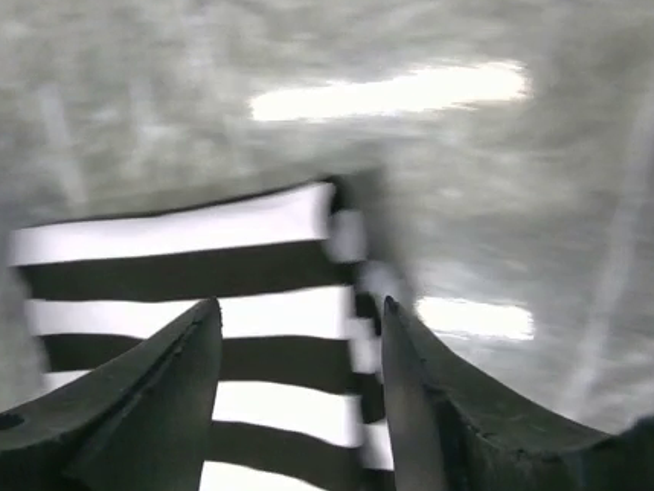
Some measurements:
1. Depth to pixel (78, 116), please.
28.1 centimeters
2. Is pixel (343, 288) less than 40 centimeters out from the lens? Return a boolean.
true
3. Let me check the distance from pixel (281, 0) to pixel (612, 192).
13.0 centimeters
4. Farther one, pixel (612, 192) or pixel (281, 0)?
pixel (281, 0)
5. Find the distance between pixel (355, 415) and pixel (296, 449).
3.3 centimeters
